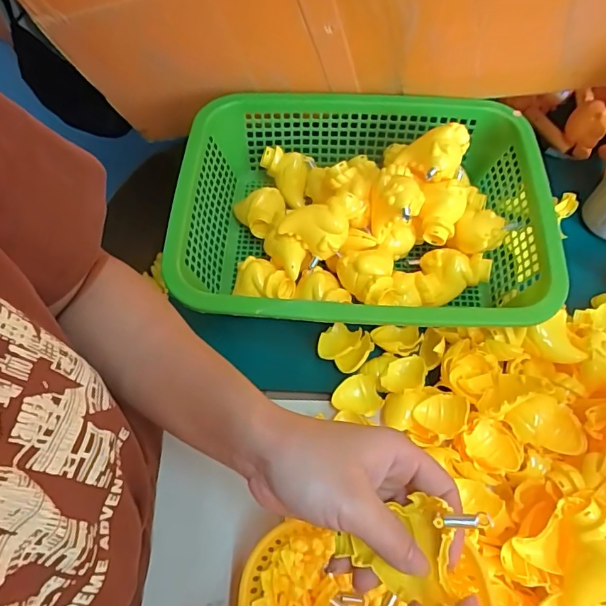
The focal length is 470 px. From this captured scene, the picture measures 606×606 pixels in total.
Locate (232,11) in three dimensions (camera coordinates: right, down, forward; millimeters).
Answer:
(-65, -271, 439)

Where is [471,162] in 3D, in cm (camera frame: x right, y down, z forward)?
(19.1, -15.9, 53.3)

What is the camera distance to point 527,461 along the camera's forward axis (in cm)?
38.8

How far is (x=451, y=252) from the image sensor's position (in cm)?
46.9

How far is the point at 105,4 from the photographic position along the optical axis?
17.68 inches

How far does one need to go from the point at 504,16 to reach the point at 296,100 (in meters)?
0.21

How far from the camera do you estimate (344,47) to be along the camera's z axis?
0.47 m

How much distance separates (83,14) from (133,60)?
0.06 meters

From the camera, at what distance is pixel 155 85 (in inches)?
20.12

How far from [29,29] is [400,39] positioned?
77.8 cm

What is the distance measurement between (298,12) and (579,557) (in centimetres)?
49.2

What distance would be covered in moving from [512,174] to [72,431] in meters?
0.47

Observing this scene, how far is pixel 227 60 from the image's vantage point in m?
0.49

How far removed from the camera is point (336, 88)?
0.51m

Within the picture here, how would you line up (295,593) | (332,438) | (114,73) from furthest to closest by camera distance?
(114,73)
(295,593)
(332,438)

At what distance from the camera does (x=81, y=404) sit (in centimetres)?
25.0

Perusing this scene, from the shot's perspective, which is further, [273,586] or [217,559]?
[217,559]

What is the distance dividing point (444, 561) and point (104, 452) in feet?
0.63

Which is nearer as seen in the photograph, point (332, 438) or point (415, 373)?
point (332, 438)

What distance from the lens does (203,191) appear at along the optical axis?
483 mm

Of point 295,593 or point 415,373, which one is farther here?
point 415,373

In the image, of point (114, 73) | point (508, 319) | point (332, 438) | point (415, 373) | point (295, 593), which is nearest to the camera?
point (332, 438)

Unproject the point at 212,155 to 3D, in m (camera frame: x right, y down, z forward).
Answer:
(-0.095, -0.156, 0.498)
